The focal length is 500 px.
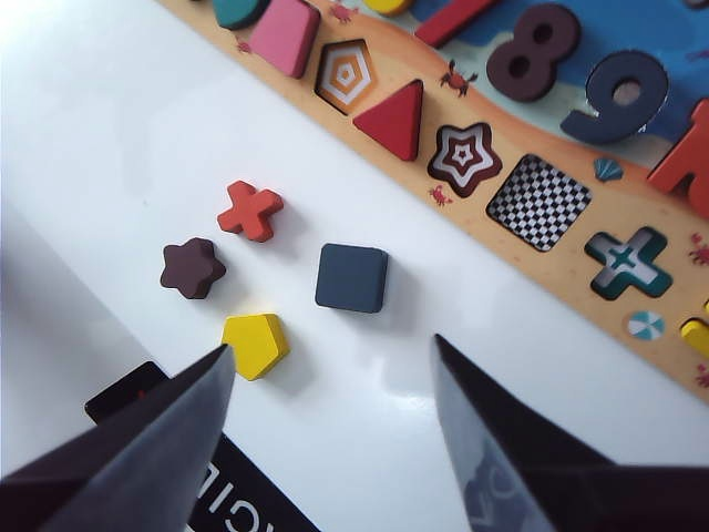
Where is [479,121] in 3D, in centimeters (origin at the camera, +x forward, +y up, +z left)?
(23.4, 6.6, -5.5)

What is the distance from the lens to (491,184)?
0.236m

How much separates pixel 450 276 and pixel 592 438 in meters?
0.098

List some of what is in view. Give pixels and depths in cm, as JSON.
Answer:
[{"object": "yellow pentagon block", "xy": [256, 345], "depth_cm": 26.7}, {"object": "dark brown star block", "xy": [191, 267], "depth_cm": 28.1}, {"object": "red cross block", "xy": [252, 212], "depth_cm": 27.3}]

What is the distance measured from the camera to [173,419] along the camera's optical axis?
8.5cm

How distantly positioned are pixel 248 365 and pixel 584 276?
17.2 cm

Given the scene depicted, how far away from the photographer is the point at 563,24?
0.204m

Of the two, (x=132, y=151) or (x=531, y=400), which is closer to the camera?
(x=531, y=400)

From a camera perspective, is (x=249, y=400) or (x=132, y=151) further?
(x=132, y=151)

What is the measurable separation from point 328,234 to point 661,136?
15.9 centimetres

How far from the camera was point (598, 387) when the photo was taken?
231 millimetres

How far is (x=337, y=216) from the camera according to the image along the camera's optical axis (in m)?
0.271

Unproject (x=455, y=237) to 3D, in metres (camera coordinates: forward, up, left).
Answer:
(0.251, 0.013, -0.047)

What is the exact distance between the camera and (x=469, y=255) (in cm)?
24.9

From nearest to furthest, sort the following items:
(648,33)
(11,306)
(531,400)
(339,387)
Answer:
(648,33), (531,400), (339,387), (11,306)

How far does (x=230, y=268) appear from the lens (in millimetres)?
288

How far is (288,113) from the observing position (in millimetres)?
280

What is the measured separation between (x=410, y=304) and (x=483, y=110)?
3.94 inches
